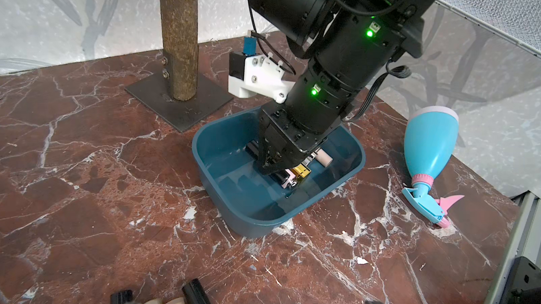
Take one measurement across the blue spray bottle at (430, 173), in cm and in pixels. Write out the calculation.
Actual span ≈ 21.2 cm
Edges: (427, 107), (434, 223)
Span in the image = sqrt((434 - 427)^2 + (223 - 107)^2) = 116 px
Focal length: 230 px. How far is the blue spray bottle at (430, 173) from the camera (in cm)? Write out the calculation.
Distance from the camera = focal length * actual span / span in the image = 230 * 21.2 / 116 = 42.0 cm
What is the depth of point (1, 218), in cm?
25.7
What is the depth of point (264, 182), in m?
0.360
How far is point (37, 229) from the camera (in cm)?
25.9
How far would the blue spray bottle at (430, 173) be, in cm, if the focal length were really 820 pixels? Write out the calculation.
Distance from the camera = focal length * actual span / span in the image = 820 * 21.2 / 116 = 149.9 cm
